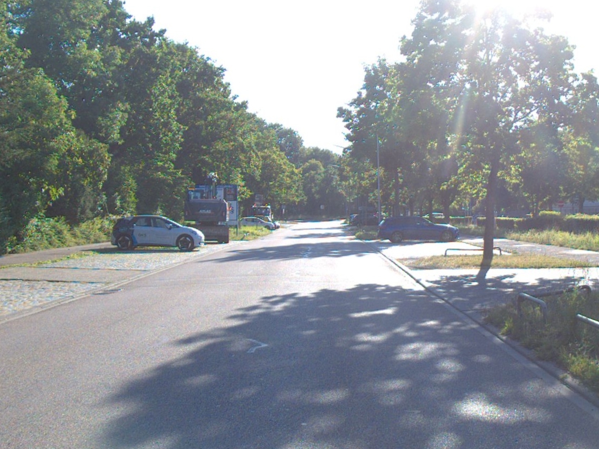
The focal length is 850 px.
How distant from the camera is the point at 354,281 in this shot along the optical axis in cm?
2090

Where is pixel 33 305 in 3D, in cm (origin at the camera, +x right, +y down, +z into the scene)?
(-500, 145, 1635)

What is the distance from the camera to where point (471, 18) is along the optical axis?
86.7ft

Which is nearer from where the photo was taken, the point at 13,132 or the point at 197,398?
the point at 197,398

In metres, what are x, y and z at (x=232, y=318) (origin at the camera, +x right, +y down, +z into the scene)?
(-1.00, 1.35, 12.95)

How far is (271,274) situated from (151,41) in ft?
135

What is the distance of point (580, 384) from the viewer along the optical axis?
25.1 feet

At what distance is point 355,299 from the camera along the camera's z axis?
15942 millimetres

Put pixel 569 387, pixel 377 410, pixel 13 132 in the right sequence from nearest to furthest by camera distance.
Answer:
pixel 377 410
pixel 569 387
pixel 13 132

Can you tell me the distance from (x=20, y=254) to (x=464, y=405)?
2919 cm

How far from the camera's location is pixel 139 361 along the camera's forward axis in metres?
9.13

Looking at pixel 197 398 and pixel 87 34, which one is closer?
pixel 197 398

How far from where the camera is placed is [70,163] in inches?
1423

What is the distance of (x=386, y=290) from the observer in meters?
18.2

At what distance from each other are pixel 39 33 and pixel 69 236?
44.8 feet

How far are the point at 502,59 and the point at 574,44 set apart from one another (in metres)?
3.10

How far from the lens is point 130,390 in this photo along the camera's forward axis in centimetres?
762

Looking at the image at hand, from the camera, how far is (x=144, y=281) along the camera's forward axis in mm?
22380

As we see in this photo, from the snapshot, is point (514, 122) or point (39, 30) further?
point (39, 30)

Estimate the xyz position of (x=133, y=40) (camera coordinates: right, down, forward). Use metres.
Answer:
(-11.29, -12.01, 58.70)

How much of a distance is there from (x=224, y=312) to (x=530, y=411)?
7.56 meters

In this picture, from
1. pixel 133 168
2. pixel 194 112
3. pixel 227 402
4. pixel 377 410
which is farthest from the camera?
pixel 194 112

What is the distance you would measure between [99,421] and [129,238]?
33.6 metres
